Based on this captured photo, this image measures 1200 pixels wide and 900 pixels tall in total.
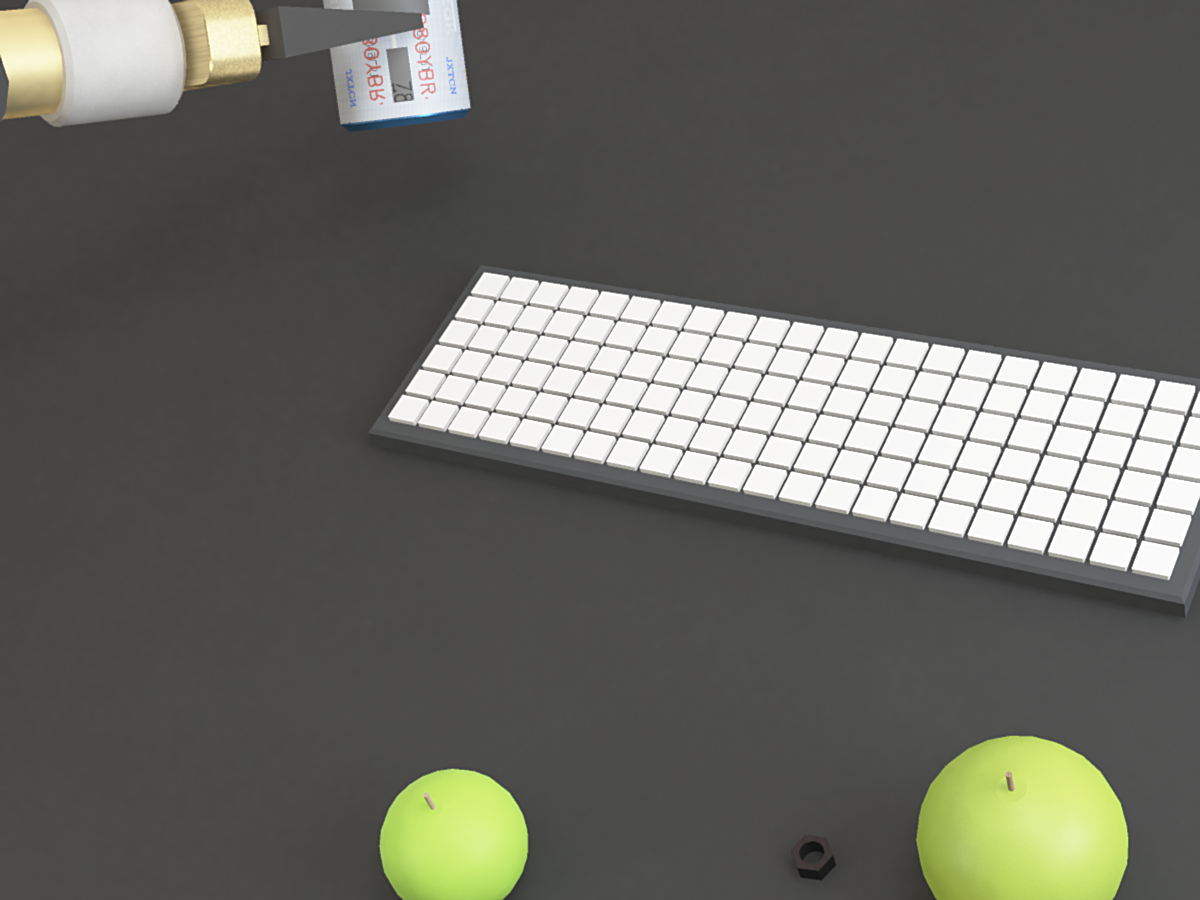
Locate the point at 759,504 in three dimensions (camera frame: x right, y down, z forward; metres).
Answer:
(0.077, 0.026, 0.984)

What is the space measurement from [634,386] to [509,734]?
20.5 cm

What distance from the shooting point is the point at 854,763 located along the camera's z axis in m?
0.890

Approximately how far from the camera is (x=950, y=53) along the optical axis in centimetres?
119.6

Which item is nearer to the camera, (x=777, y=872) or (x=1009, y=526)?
(x=777, y=872)

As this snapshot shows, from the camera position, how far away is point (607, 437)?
1.035 m

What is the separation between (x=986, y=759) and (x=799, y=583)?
0.623 feet

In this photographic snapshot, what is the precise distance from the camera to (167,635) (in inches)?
41.11

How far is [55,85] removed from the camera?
40.15 inches

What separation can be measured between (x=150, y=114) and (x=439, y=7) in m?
0.173

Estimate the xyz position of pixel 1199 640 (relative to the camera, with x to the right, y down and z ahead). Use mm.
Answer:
(260, 83, 888)

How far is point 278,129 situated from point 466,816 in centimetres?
60.4

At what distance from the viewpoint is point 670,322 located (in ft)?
3.541

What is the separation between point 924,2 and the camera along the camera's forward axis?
123.4cm

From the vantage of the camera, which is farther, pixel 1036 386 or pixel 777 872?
pixel 1036 386

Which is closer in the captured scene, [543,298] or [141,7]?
[141,7]

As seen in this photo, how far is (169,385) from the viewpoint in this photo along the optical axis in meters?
1.175
